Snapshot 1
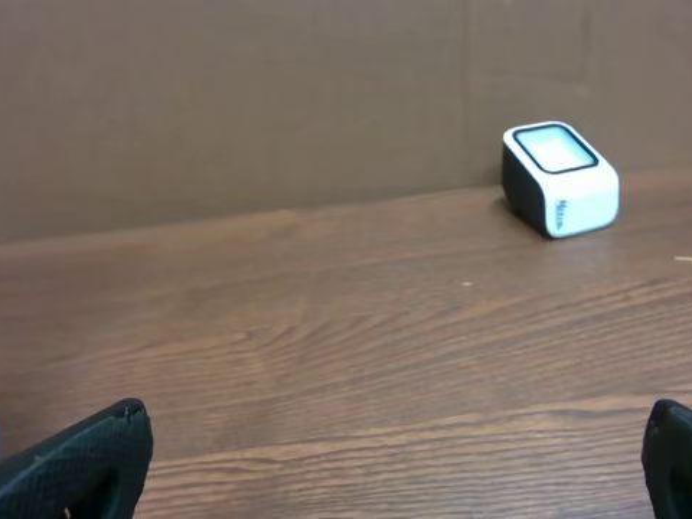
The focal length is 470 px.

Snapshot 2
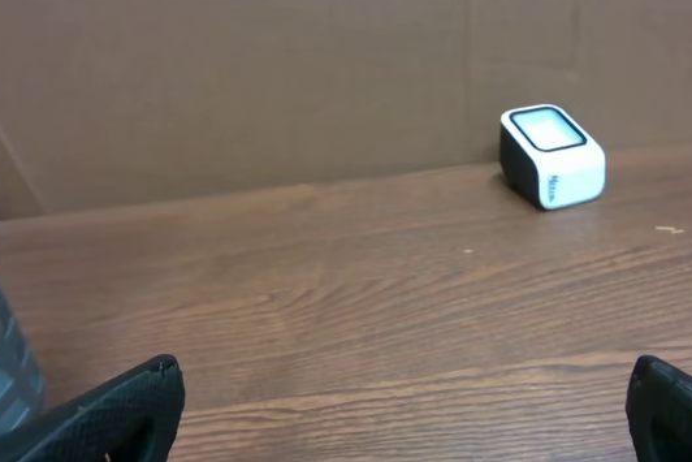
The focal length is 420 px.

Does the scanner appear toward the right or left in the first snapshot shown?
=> right
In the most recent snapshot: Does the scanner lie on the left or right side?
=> right
